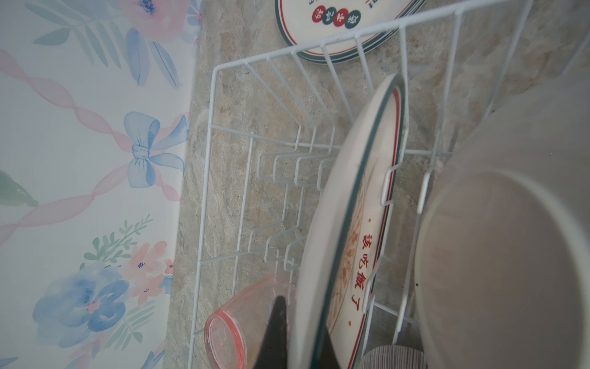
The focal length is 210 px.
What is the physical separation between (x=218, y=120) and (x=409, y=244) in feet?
1.18

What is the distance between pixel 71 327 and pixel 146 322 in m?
0.14

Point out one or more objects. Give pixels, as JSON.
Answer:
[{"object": "tilted plate", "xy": [351, 224]}]

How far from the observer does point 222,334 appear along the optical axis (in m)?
0.21

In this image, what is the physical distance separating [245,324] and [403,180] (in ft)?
0.70

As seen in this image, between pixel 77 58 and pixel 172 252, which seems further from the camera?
pixel 172 252

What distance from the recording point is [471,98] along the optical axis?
0.608 ft

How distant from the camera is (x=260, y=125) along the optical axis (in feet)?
1.09

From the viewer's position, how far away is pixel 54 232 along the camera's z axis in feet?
1.16

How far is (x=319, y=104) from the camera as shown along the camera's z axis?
0.892 ft

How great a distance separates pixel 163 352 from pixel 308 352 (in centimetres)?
71.5

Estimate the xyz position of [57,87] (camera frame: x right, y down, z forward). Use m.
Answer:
(-0.361, -0.148, 0.321)

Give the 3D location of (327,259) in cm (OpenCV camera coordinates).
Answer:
(1.1, 2.0, 6.5)

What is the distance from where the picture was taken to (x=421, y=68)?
8.15 inches

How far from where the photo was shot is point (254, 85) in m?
0.34

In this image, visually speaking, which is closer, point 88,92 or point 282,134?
point 282,134

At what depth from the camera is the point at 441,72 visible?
0.20 m

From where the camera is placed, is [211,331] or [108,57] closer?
[211,331]
